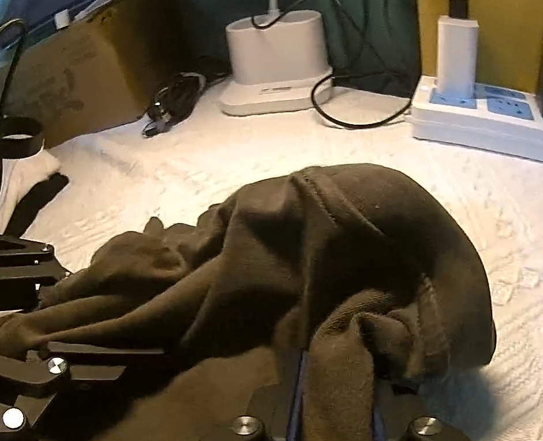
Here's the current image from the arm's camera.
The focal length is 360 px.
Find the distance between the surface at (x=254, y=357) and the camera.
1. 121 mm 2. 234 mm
1

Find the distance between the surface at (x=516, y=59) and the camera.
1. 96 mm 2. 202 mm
2

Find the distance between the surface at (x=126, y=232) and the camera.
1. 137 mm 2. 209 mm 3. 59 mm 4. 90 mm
1

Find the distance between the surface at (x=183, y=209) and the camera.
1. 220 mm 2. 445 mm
1

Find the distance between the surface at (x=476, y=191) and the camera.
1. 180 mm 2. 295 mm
1

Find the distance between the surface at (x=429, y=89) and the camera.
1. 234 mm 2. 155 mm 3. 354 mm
1

